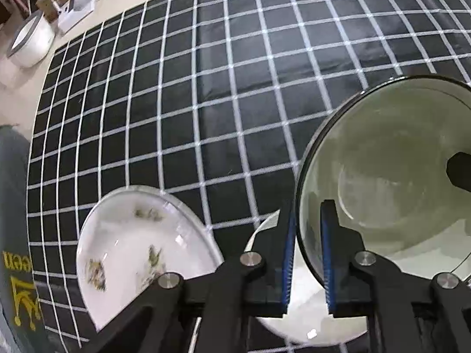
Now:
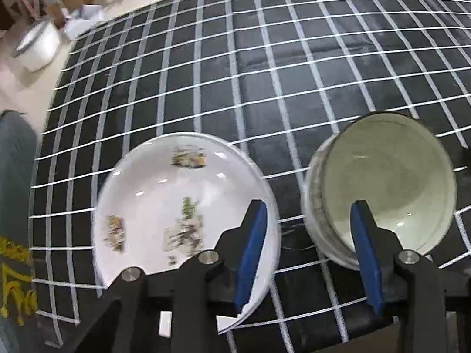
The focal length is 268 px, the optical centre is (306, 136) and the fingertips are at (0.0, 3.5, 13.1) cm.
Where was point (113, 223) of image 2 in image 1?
[94, 266]
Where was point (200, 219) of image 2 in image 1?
[163, 267]
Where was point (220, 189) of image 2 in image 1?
[177, 243]
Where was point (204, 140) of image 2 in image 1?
[159, 198]
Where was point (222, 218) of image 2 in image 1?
[181, 267]
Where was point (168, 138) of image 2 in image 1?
[130, 192]
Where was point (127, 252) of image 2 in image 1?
[107, 291]
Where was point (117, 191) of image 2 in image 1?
[94, 237]
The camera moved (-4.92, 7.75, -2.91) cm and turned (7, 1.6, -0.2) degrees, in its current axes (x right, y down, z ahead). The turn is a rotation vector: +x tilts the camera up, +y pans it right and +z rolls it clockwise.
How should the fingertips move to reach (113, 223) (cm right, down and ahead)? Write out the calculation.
Same point in image 1: (94, 266)
Lens distortion: too large to triangulate
Depth ~ 19.8 cm
Right of the camera ~ -18.7 cm
Down from the camera ~ 8.5 cm
From the fingertips = (right, down, depth) - fingertips = (-18.7, 8.5, 19.8) - (0.0, 3.5, 13.1) = (-18.7, 5.0, 6.7) cm
Is that point where the fingertips would close? no
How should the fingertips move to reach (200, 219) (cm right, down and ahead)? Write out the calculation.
Same point in image 1: (163, 267)
Lens distortion: too large to triangulate
Depth ~ 22.0 cm
Right of the camera ~ -9.6 cm
Down from the camera ~ 7.6 cm
From the fingertips = (right, down, depth) - fingertips = (-9.6, 7.6, 22.0) - (0.0, 3.5, 13.1) = (-9.6, 4.1, 8.9) cm
Is that point where the fingertips would close? no
